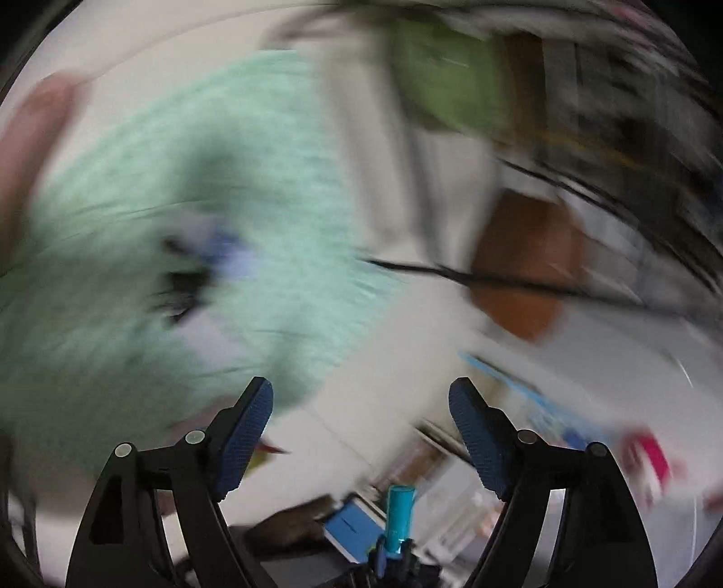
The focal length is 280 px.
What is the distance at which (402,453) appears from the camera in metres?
1.191

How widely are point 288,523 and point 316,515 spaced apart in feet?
0.470

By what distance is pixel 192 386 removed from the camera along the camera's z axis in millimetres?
408

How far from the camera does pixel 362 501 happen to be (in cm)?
108.0

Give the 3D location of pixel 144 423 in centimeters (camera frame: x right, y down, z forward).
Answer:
(-38.0, 20.1, 35.1)

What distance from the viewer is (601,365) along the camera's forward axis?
0.917 metres

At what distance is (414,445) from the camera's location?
1.197 meters

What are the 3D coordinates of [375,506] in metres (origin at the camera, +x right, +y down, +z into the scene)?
(0.062, 0.893, 1.043)

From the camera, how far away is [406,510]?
28.4cm

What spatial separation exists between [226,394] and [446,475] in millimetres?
1041

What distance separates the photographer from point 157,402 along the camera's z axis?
0.366 metres

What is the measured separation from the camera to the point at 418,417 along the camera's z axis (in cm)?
128.6

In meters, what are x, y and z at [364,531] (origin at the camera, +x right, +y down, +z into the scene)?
(0.013, 0.990, 0.963)

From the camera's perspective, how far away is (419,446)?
1.184 meters
